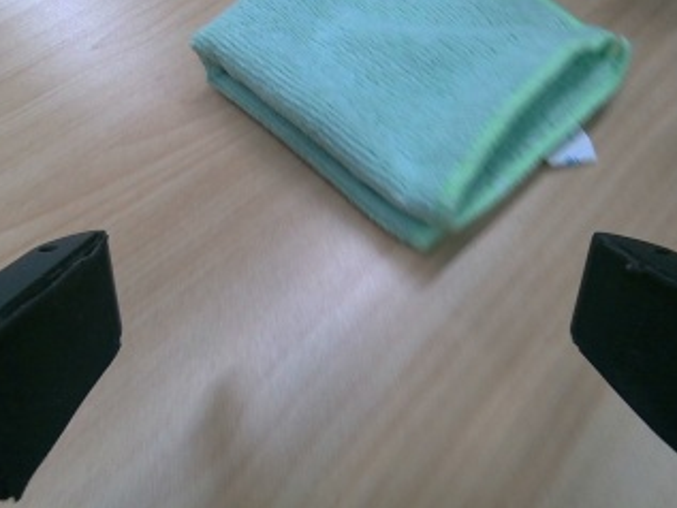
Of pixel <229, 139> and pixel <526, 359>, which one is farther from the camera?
pixel <229, 139>
